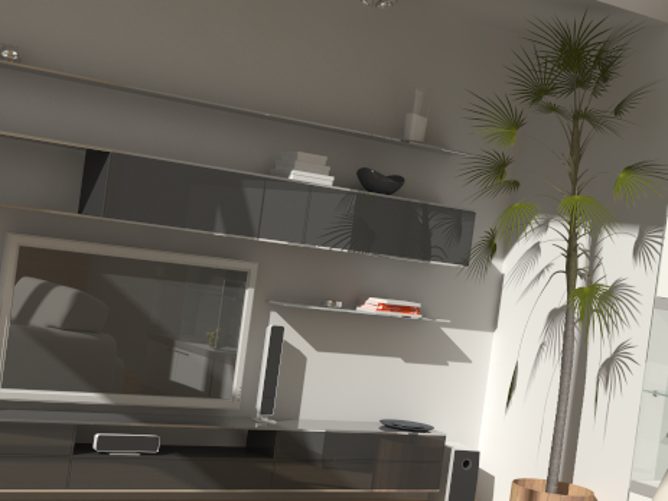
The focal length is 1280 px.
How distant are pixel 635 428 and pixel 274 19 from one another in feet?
8.86

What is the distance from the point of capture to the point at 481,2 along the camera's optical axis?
650 centimetres

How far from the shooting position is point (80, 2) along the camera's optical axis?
5.91m

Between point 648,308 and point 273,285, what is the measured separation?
1885 millimetres

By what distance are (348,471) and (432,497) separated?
753mm

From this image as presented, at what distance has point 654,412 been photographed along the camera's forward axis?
18.8 ft

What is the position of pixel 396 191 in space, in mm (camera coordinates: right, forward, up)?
(323, 6626, 306)

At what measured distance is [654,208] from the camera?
6.29m

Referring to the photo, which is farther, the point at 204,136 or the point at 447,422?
the point at 447,422

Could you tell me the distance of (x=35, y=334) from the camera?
5.81 metres

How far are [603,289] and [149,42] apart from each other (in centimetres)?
242

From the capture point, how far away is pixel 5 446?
5567mm

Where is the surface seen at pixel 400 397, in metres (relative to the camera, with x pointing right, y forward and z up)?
(0.36, 6.96, -0.80)

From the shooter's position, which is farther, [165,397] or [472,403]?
[472,403]

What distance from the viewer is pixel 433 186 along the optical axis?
698 cm

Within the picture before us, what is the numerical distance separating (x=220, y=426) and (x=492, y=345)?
6.18ft

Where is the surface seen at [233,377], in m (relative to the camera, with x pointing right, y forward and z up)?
(-0.49, 6.33, -0.62)

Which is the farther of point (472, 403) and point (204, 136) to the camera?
point (472, 403)

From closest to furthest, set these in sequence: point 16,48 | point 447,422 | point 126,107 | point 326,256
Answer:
point 16,48
point 126,107
point 326,256
point 447,422

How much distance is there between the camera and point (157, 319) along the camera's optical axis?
20.0 ft

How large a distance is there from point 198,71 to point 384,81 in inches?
41.8

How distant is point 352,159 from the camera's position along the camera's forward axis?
6.70 metres

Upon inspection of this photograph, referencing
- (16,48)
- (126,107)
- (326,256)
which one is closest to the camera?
(16,48)
